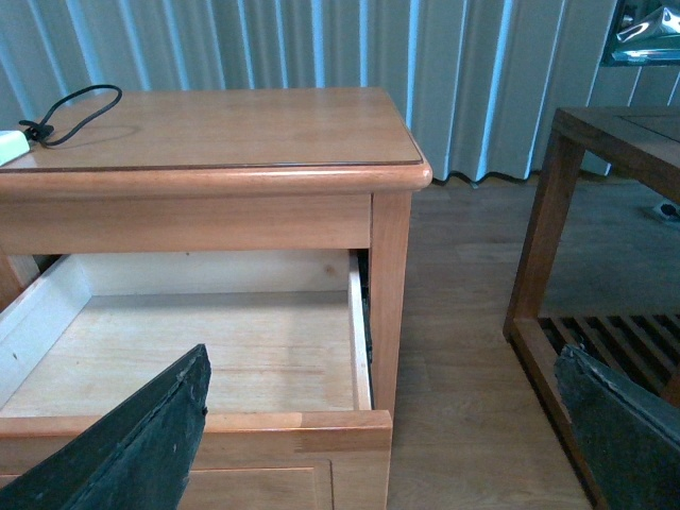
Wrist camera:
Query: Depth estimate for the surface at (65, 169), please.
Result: around 382 mm
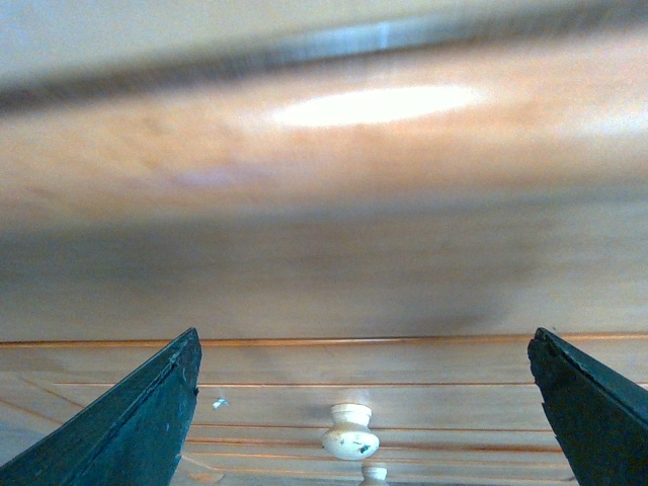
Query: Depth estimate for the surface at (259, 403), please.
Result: around 178 mm
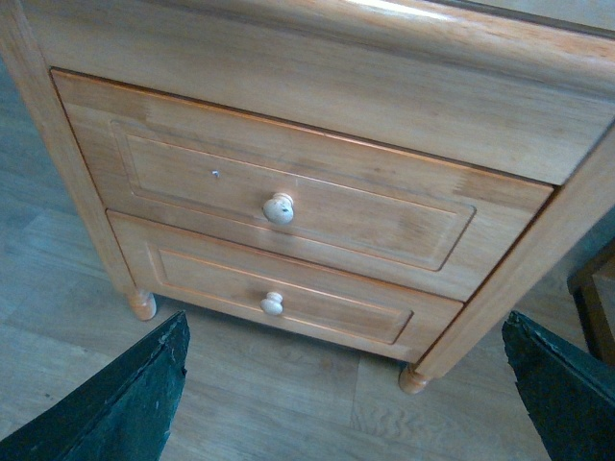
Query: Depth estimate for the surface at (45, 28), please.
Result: around 256 mm
